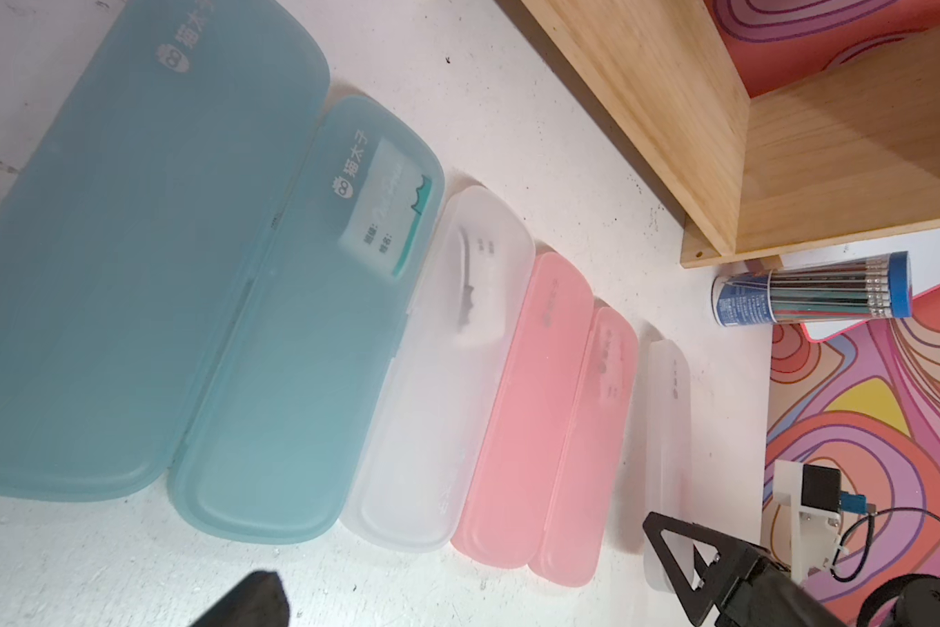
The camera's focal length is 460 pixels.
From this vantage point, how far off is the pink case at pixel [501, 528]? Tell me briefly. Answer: The pink case at pixel [501, 528] appears at a camera distance of 12.3 in.
